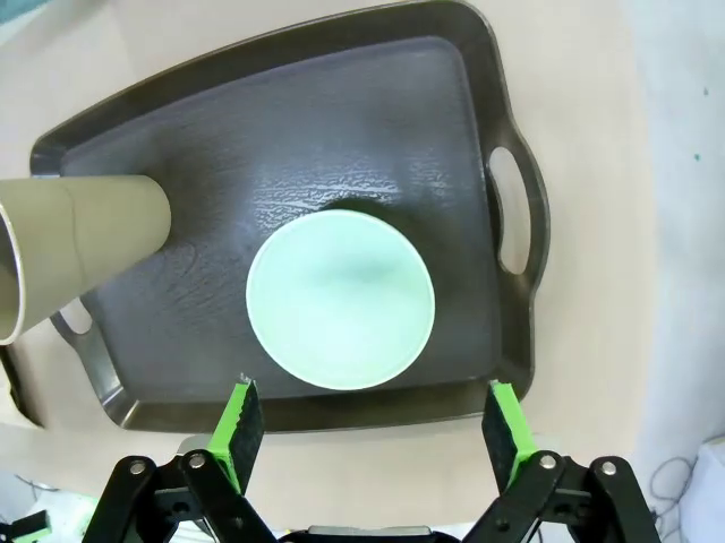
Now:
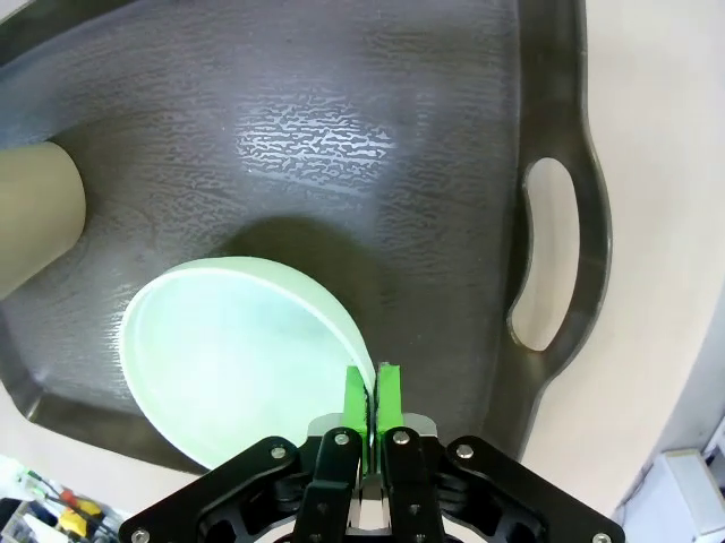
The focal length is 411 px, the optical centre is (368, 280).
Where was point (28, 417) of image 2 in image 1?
[125, 421]
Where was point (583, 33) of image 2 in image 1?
[501, 69]
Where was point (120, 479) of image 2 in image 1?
hidden
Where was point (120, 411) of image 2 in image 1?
[216, 396]
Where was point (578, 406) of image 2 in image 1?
[570, 325]
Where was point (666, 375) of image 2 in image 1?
[633, 291]
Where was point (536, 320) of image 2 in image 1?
[517, 258]
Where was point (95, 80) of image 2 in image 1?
[203, 137]
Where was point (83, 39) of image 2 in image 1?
[189, 109]
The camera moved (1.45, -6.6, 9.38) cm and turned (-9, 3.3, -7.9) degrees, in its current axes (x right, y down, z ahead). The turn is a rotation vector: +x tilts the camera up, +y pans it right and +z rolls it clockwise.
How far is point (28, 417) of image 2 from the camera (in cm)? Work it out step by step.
In image 1: (125, 421)
Lens distortion: too large to triangulate
Estimated depth ~ 24.9 cm
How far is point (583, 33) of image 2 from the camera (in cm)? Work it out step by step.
In image 1: (501, 69)
Lens distortion: too large to triangulate
Estimated depth ~ 11.1 cm
